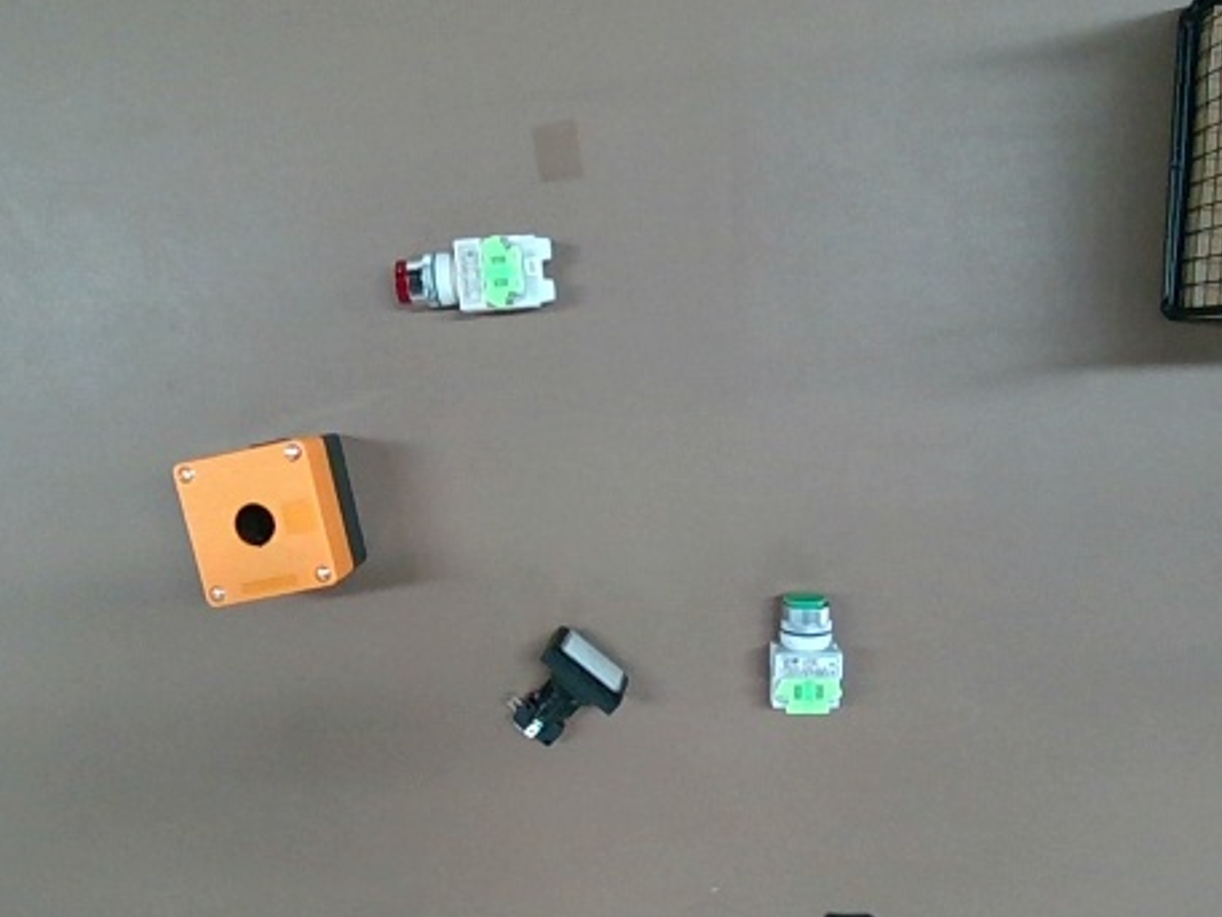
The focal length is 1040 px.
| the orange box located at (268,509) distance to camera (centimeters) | 52.7 |
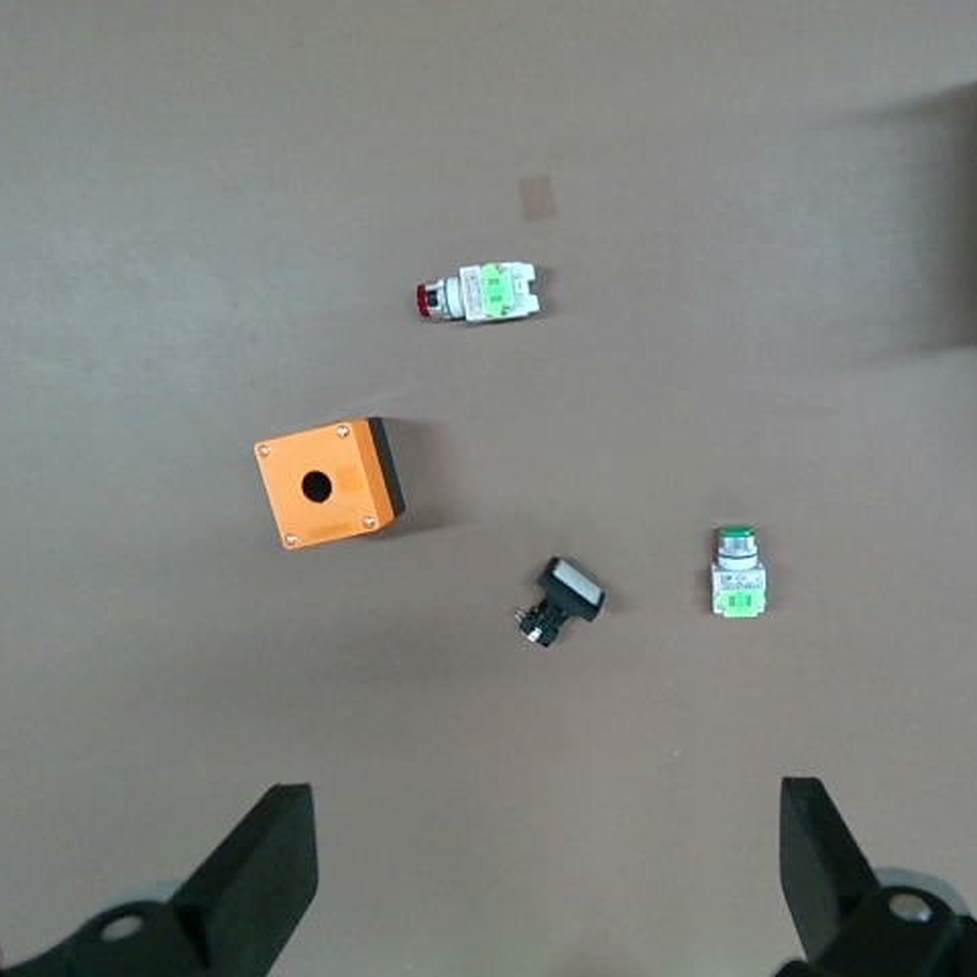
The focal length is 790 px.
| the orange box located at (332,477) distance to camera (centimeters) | 53.1 |
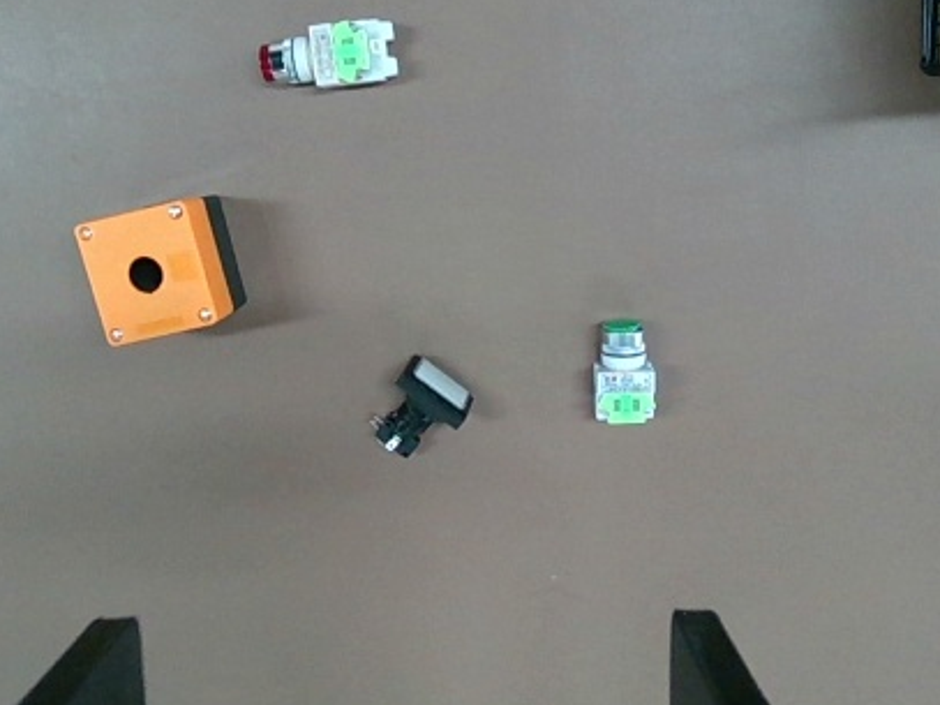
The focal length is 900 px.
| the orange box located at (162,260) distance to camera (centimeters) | 53.1 |
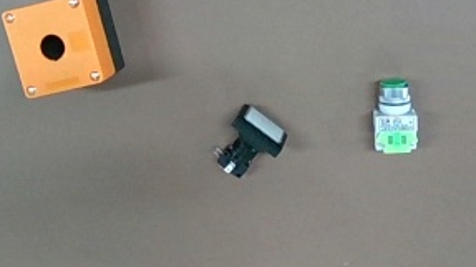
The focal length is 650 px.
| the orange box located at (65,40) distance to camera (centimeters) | 53.3 |
